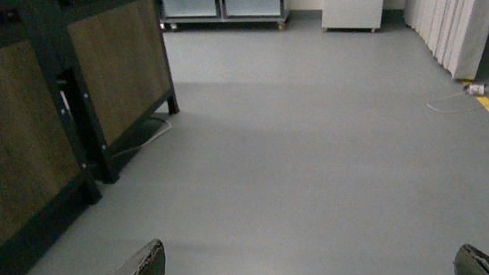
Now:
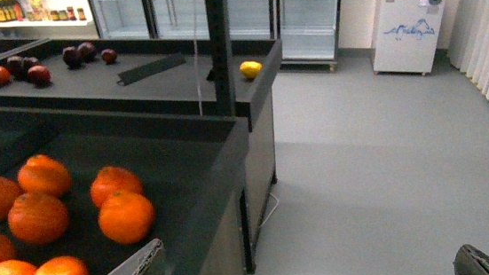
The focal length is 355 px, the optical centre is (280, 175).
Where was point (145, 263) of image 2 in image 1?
on the gripper
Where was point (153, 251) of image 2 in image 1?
on the gripper
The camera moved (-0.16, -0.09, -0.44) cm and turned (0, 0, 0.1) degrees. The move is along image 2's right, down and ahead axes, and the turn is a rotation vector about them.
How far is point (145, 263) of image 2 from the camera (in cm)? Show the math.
Match in image 1: it moves with the camera, so can't triangulate
Depth by eye ~ 8.6 cm
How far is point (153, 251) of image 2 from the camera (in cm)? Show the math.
Match in image 1: it moves with the camera, so can't triangulate
Depth by eye ~ 9.2 cm
